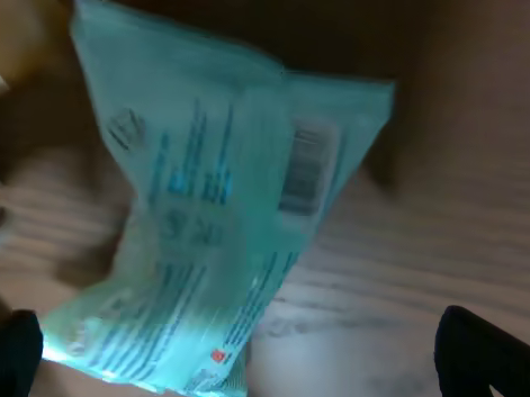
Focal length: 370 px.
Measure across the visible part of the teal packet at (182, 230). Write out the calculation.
Actual size ≈ 9.9 cm
Edge pixels: (137, 385), (237, 45)
Size in pixels = √((237 - 137)² + (385 - 45)²) = 354 px
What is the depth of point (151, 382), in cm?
10.7
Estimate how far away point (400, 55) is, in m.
0.112
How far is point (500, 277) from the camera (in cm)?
13.3
